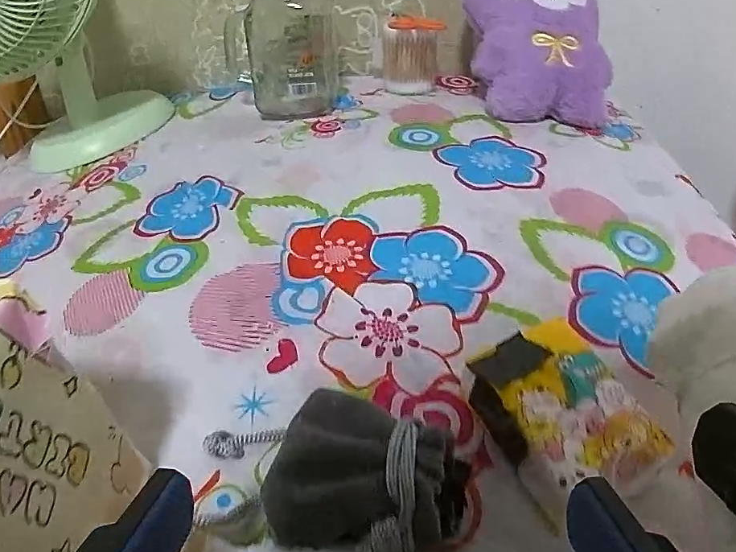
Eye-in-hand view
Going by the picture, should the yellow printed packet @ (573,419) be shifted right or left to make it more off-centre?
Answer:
Right
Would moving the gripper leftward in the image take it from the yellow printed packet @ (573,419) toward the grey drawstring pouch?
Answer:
Yes
